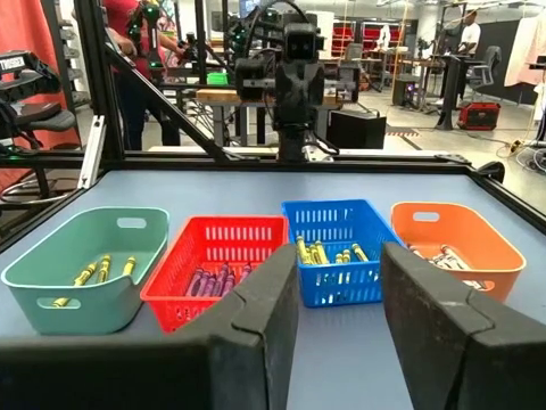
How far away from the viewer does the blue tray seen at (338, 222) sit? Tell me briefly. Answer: Somewhere near 47.8 cm.
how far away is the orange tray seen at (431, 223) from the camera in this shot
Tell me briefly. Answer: 47.1 cm.
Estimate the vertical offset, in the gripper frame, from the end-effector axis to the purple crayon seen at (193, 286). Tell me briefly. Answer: Around 15.3 cm down, I think.
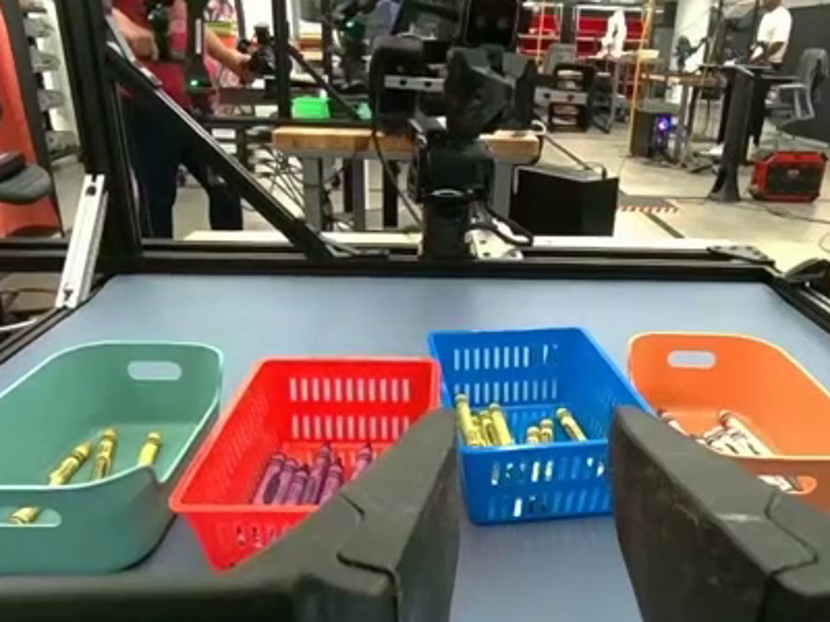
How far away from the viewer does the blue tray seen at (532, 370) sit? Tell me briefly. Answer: Somewhere near 47.8 cm.
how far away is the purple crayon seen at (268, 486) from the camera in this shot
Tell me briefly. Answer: 37.5 cm.
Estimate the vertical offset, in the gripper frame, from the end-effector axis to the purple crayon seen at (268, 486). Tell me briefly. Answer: Around 15.3 cm down, I think.
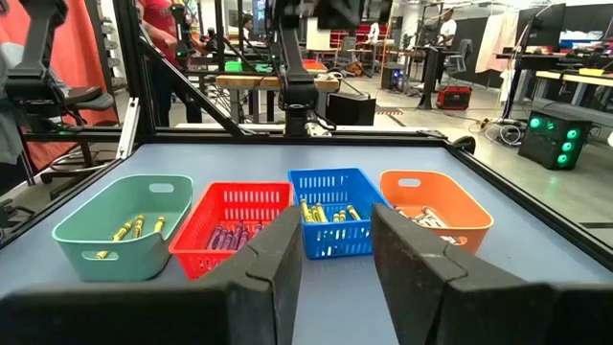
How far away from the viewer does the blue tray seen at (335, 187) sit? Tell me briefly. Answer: Somewhere near 47.8 cm.
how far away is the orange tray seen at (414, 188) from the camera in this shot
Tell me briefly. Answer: 47.1 cm.
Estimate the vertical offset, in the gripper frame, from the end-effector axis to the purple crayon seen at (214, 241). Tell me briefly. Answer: Around 15.3 cm down, I think.
